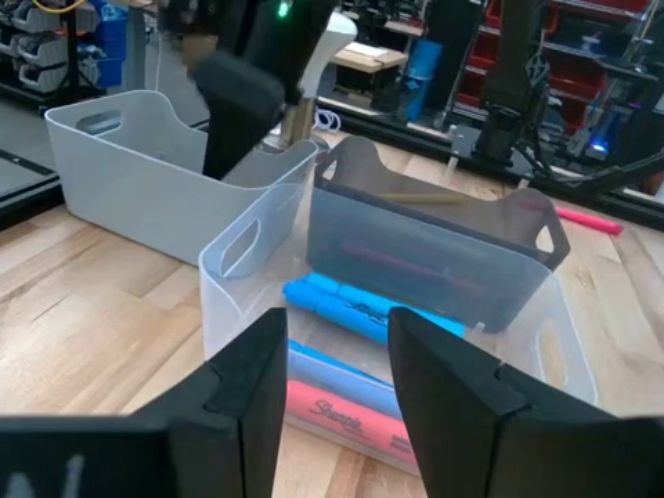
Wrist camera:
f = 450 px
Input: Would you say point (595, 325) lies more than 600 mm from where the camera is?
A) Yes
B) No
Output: B
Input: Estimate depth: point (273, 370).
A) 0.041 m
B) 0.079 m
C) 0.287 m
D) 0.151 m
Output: B
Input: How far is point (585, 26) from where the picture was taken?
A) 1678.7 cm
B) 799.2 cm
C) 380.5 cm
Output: C
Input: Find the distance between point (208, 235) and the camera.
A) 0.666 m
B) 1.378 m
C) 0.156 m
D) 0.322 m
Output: D
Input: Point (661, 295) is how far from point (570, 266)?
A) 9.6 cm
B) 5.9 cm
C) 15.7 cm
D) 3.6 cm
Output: A
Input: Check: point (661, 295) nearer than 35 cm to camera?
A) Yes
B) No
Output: B
